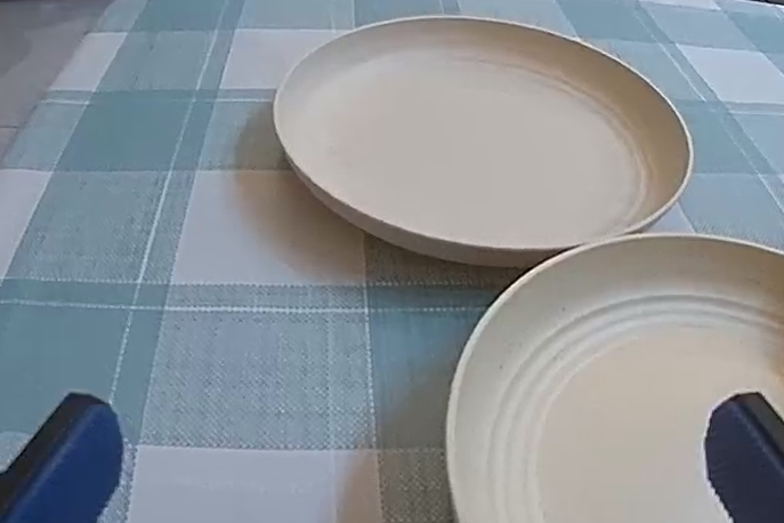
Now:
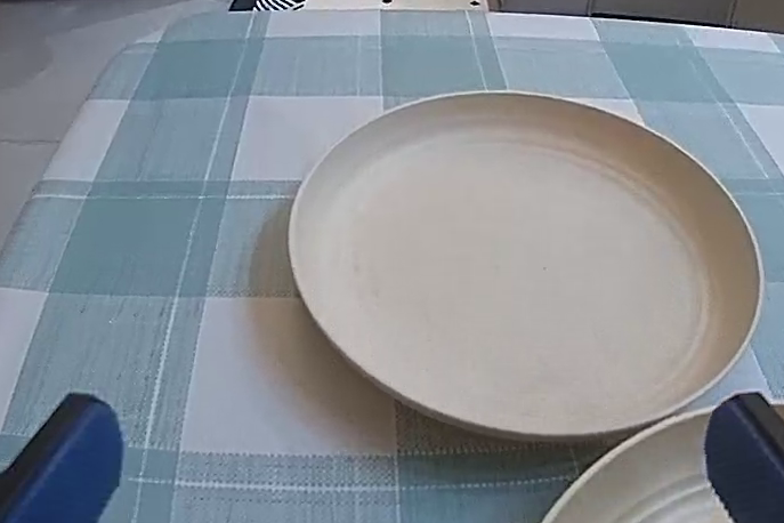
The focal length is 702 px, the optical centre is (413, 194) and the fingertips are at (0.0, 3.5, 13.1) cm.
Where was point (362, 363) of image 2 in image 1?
[336, 198]
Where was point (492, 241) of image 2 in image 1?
[451, 128]
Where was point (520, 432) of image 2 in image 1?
[477, 248]
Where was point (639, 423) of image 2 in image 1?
[580, 244]
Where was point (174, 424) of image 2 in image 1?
[165, 264]
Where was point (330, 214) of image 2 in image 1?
[309, 103]
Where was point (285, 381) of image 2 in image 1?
[267, 230]
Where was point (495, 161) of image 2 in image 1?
[456, 72]
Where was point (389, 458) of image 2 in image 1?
[359, 287]
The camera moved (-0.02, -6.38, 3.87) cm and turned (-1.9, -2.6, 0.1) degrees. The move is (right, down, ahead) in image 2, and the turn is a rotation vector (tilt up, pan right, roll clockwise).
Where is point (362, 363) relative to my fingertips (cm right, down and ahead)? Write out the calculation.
Same point in image 1: (336, 198)
Lens distortion: small
Without the rotation = (336, 198) rotated by (1.9, 2.6, -0.1) degrees = (368, 175)
Parallax in y = 175 - 363 = -188 px
Pixels from centre = 175 - 194 = -19 px
Depth = (focal length · move down - pixels from centre · move ahead) / parallax = (702 · (-6.38) - (-19) · 3.87) / (-188) = (-4478.76 - (-73.53)) / (-188) = -4405.23 / (-188) = 23.4 cm
Right of the camera = (x - centre x) · depth / focal length = (362 - 413) · 23.4 / 702 = -1.7 cm
Down from the camera = (y - centre y) · depth / focal length = (363 - 194) · 23.4 / 702 = 5.6 cm
Offset = (right, down, depth) - fingertips = (-1.7, 5.6, 23.4) - (0.0, 3.5, 13.1) = (-1.7, 2.1, 10.3) cm
Is that point where the fingertips would close? no
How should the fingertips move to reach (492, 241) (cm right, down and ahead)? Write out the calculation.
Same point in image 1: (451, 128)
Lens distortion: small
Without the rotation = (451, 128) rotated by (1.9, 2.6, -0.1) degrees = (483, 104)
Parallax in y = 104 - 241 = -137 px
Pixels from centre = 104 - 194 = -90 px
Depth = (focal length · move down - pixels from centre · move ahead) / parallax = (702 · (-6.38) - (-90) · 3.87) / (-137) = (-4478.76 - (-348.3)) / (-137) = -4130.46 / (-137) = 30.1 cm
Right of the camera = (x - centre x) · depth / focal length = (492 - 413) · 30.1 / 702 = 3.4 cm
Down from the camera = (y - centre y) · depth / focal length = (241 - 194) · 30.1 / 702 = 2.0 cm
Offset = (right, down, depth) - fingertips = (3.4, 2.0, 30.1) - (0.0, 3.5, 13.1) = (3.4, -1.5, 17.0) cm
Is that point where the fingertips would close? no
